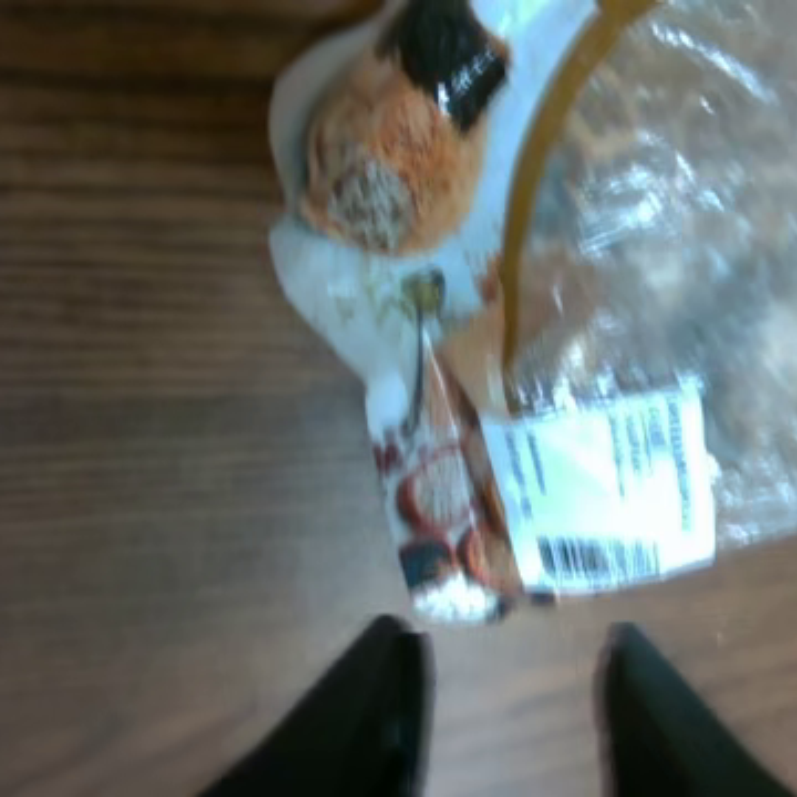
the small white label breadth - 4 cm
